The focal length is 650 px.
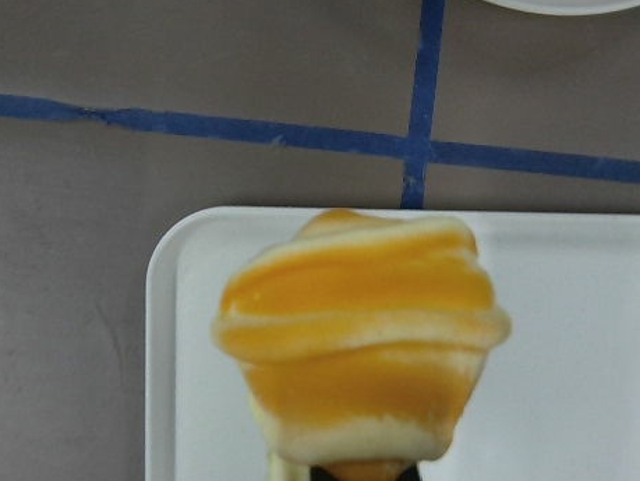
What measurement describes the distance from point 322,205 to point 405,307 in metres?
0.166

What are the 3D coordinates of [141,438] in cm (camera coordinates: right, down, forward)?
(-8.1, 9.0, 29.4)

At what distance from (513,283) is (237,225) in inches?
4.94

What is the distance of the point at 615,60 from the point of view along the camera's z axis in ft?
0.943

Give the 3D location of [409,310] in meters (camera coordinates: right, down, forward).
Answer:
(0.017, 0.014, 0.126)

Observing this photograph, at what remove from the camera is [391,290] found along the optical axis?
12.8 cm

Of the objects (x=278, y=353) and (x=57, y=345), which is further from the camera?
(x=57, y=345)

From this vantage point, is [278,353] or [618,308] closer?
[278,353]

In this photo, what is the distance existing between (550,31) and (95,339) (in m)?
0.244

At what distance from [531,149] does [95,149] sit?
0.194 meters

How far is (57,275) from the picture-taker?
290 mm

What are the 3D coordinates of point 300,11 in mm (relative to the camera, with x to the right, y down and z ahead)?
(-9, -101, 285)

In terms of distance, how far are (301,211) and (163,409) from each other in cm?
10.8

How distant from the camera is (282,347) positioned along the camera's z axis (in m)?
0.127

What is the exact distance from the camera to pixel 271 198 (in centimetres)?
28.9

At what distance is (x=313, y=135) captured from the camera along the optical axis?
288 mm

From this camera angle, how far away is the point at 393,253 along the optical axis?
13.1cm

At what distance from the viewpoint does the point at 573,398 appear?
29.4 centimetres

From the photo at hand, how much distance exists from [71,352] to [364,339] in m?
0.208

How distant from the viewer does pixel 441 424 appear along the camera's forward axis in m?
0.130
